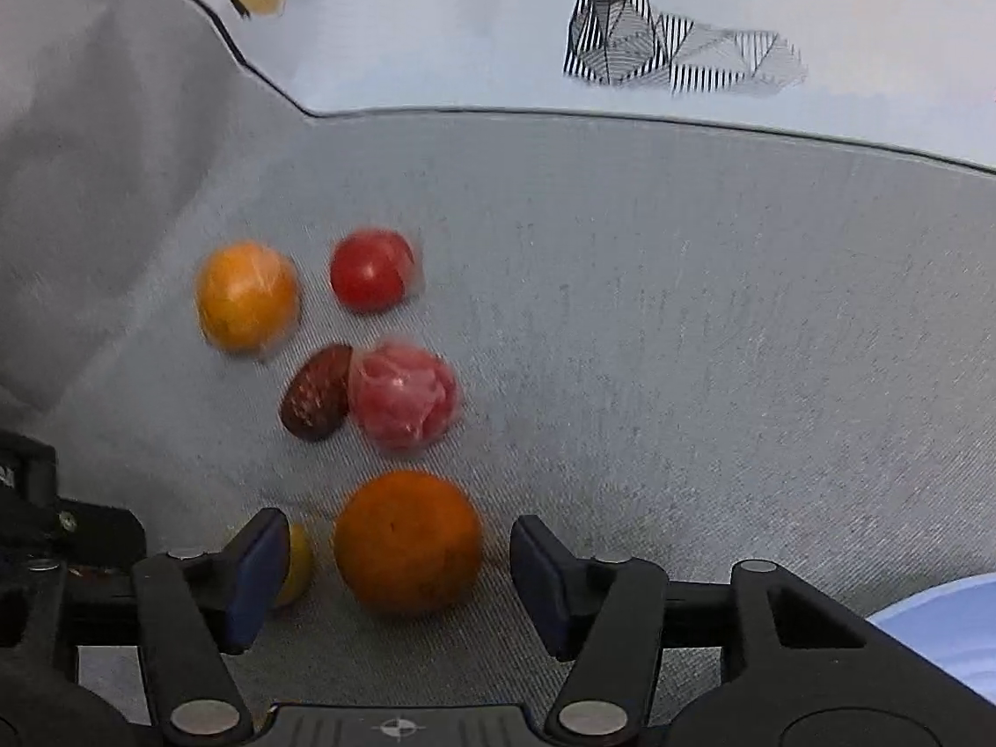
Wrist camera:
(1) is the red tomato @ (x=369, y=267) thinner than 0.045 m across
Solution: Yes.
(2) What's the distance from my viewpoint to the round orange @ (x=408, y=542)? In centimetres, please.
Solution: Looks like 15.4 cm.
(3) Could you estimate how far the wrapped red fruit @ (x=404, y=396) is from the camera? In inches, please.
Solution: Roughly 7.3 in from the viewpoint.
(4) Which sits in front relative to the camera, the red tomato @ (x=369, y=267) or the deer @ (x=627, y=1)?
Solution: Looks like the red tomato.
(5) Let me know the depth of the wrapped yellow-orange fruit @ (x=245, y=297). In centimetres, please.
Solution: The wrapped yellow-orange fruit @ (x=245, y=297) sits about 22.3 cm away.
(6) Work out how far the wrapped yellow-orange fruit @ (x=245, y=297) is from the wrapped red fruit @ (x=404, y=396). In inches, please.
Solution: It comes to 2.9 in.
